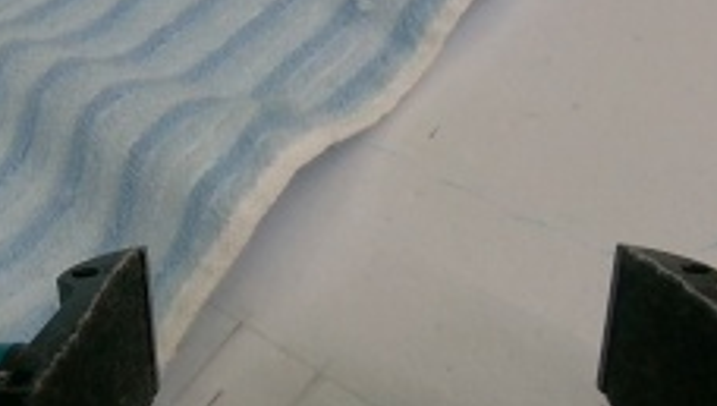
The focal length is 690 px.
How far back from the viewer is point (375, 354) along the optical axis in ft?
0.448

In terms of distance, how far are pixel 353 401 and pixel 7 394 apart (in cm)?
7.7

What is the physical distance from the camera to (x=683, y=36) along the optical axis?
211mm

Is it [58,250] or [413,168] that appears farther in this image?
[413,168]

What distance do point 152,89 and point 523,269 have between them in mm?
106

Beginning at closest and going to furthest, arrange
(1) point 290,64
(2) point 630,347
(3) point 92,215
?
(2) point 630,347 → (3) point 92,215 → (1) point 290,64

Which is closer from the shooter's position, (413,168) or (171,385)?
(171,385)

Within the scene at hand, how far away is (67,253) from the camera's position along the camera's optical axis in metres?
0.146

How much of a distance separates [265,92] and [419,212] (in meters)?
0.055

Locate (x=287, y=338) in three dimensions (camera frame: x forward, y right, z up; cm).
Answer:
(13.7, -1.5, -2.8)

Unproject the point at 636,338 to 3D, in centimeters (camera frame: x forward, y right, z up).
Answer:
(9.5, 3.8, -1.9)

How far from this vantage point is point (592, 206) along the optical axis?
0.545ft

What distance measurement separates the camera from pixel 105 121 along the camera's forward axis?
6.83 inches

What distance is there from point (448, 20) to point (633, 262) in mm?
129

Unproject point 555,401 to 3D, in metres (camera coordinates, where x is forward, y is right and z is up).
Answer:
(0.133, 0.038, -0.039)

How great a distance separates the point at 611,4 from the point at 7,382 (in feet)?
0.672

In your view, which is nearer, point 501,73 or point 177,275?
point 177,275

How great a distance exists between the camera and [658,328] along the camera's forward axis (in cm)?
9.0

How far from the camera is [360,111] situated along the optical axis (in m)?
0.181

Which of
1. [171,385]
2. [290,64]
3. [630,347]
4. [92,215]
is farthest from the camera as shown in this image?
[290,64]

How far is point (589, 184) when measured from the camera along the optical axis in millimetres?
170

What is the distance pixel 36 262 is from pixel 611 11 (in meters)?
0.178

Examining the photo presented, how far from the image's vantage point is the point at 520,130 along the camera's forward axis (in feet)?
0.593
